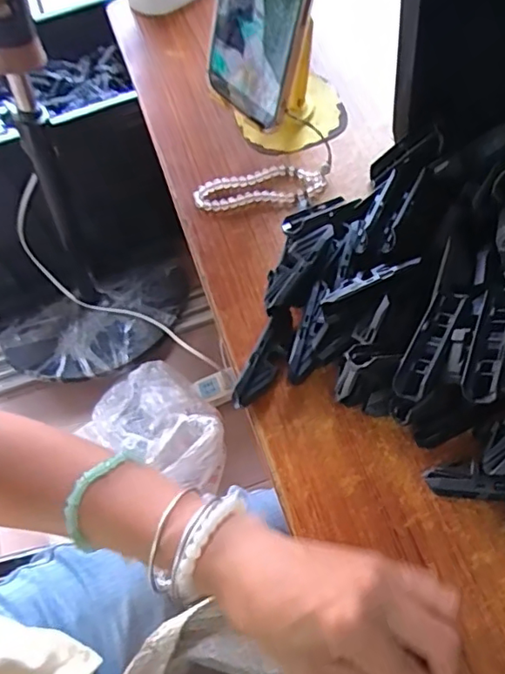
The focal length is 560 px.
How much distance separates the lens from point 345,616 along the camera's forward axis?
9.26 inches

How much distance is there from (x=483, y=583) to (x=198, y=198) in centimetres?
34.5

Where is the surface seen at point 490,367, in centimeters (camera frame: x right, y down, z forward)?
(13.2, 1.7, 29.1)

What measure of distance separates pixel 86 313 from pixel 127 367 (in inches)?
6.20

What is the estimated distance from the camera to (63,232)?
3.515 ft

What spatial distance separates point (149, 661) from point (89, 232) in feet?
2.86

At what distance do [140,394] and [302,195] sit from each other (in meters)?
0.62

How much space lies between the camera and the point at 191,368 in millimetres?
1028

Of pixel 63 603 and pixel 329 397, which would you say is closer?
pixel 329 397

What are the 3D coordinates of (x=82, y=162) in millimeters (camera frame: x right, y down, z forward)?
(-271, -283, 992)

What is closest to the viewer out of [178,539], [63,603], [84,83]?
[178,539]

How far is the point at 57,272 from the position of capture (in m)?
1.12

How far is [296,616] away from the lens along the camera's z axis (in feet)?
0.81

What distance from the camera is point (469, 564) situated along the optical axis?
29.2 cm

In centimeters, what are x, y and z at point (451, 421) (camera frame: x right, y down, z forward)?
(12.0, 5.1, 31.8)

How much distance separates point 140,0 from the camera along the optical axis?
0.63m

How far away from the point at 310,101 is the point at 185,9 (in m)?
0.20

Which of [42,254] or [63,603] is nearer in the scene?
[63,603]

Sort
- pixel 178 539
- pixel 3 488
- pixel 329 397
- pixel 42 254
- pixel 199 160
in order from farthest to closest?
pixel 42 254
pixel 199 160
pixel 329 397
pixel 3 488
pixel 178 539

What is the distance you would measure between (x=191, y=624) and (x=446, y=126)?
40.7 cm

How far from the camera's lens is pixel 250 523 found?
30.6cm

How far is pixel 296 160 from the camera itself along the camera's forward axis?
0.47 metres

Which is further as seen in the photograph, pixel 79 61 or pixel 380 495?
pixel 79 61
